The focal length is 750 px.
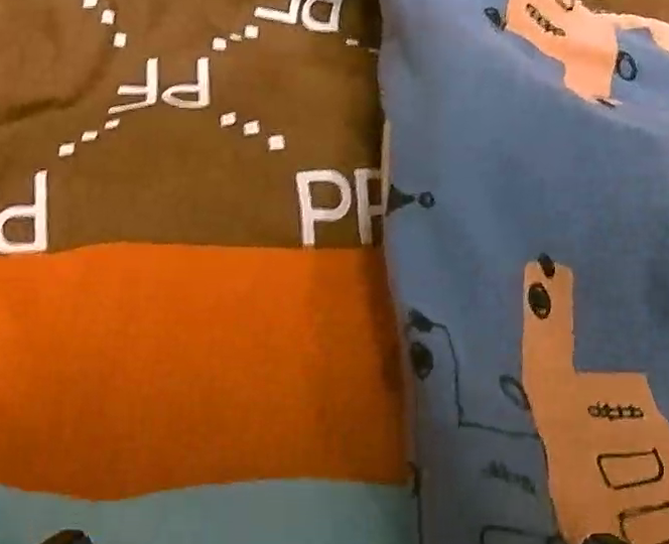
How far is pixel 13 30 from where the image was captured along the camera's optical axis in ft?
0.696

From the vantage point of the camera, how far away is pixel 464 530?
145 mm

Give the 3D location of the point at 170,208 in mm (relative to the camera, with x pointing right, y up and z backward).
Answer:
(-45, 18, -203)

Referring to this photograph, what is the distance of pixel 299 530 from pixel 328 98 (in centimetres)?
13.8

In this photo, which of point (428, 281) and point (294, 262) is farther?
point (294, 262)

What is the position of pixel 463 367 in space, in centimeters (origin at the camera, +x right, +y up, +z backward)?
(2.8, -2.1, -16.2)

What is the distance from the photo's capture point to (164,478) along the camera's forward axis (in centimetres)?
15.8

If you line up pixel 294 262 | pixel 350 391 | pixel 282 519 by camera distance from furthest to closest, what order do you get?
pixel 294 262 > pixel 350 391 > pixel 282 519

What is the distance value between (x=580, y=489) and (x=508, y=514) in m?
0.021

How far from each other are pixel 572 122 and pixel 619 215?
0.027m

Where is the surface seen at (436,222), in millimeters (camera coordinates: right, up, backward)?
(24, 12, -177)

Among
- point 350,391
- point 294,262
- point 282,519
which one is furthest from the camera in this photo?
point 294,262

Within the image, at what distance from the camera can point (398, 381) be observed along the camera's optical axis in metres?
0.184

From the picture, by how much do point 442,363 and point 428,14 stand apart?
0.333 ft

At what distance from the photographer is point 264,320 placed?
0.188m

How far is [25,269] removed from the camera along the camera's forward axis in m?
0.186

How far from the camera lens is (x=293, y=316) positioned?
0.625 feet

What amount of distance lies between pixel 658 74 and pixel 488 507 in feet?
0.510

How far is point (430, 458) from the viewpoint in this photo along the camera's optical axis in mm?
152

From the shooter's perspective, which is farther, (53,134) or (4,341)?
(53,134)

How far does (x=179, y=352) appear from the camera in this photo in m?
0.178

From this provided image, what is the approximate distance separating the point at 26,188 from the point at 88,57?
0.054 m

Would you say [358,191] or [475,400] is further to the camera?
[358,191]
